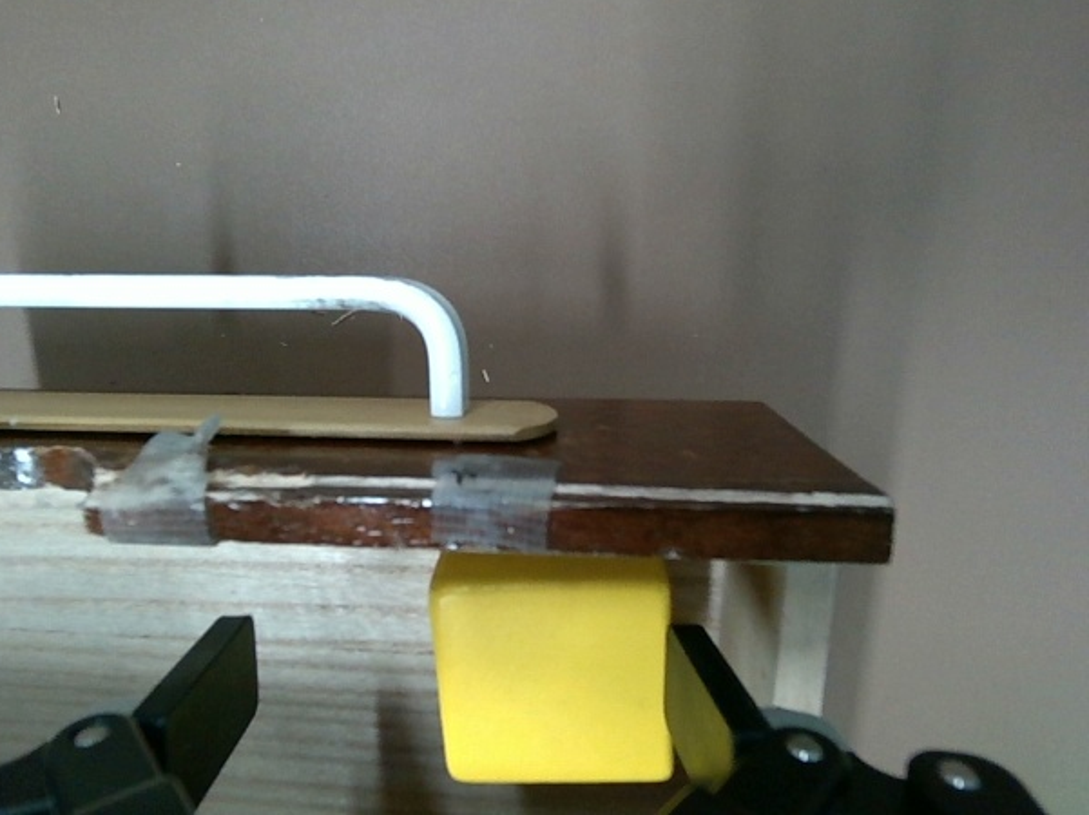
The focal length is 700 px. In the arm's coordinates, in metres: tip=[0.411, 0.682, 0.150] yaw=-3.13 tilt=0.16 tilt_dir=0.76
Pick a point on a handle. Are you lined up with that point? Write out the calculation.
Handle: at (419, 303)
Where the gripper would land: (467, 638)
Gap right in the image ≈ -0.009 m
Gap up in the image ≈ 0.078 m
Image right, in the arm's axes = (cos(yaw), sin(yaw)) = (cos(-3.13), sin(-3.13)) = (-1.000, -0.012)
Image up, in the arm's axes = (-sin(yaw), cos(yaw)) = (0.012, -1.000)
Move = gap right × image right + gap up × image up = -0.009 × (-1.000, -0.012) + 0.078 × (0.012, -1.000) = (0.010, -0.078) m
Target = tip + move = (0.411, 0.682) + (0.010, -0.078) = (0.421, 0.604) m
Distance to move = √(0.010² + (-0.078)²) = 0.079 m
Lined up (within 0.02 m)? 0.079 ≥ 0.02, so no
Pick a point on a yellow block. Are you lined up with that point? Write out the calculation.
Yellow block: at (551, 642)
Where the gripper would land: (467, 638)
Gap right in the image ≈ 0.020 m
Gap up in the image ≈ 0.010 m
Image right, in the arm's axes = (cos(yaw), sin(yaw)) = (cos(-3.13), sin(-3.13)) = (-1.000, -0.012)
Image up, in the arm's axes = (-sin(yaw), cos(yaw)) = (0.012, -1.000)
Move = gap right × image right + gap up × image up = 0.020 × (-1.000, -0.012) + 0.010 × (0.012, -1.000) = (-0.020, -0.010) m
Target = tip + move = (0.411, 0.682) + (-0.020, -0.010) = (0.391, 0.672) m
Distance to move = √((-0.020)² + (-0.010)²) = 0.022 m
Lined up (within 0.02 m)? 0.022 ≥ 0.02, so no
